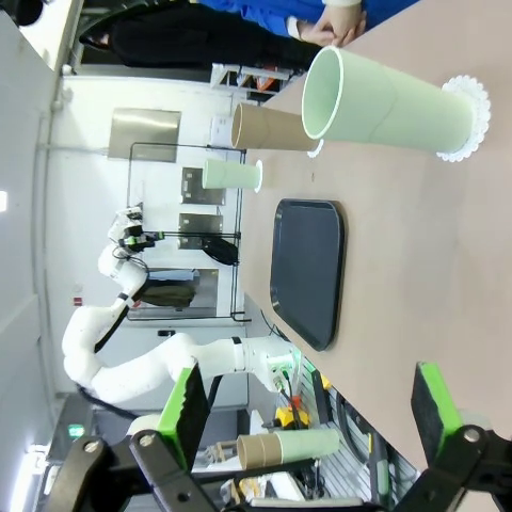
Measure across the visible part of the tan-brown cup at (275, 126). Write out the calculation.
Physical size ≈ 7.1 cm
Edge pixels: (275, 149), (276, 110)
Size in the image = √((276 - 275)² + (149 - 110)²) = 39 px
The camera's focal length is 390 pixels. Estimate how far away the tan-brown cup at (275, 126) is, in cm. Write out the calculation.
Distance = focal length × physical size / size in the image = 390 × 7.1 / 39 = 71.0 cm
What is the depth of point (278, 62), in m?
2.435
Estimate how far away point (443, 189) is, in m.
0.401
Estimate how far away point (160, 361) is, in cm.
106.4
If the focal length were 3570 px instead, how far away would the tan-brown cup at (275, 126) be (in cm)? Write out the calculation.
Distance = focal length × physical size / size in the image = 3570 × 7.1 / 39 = 649.9 cm
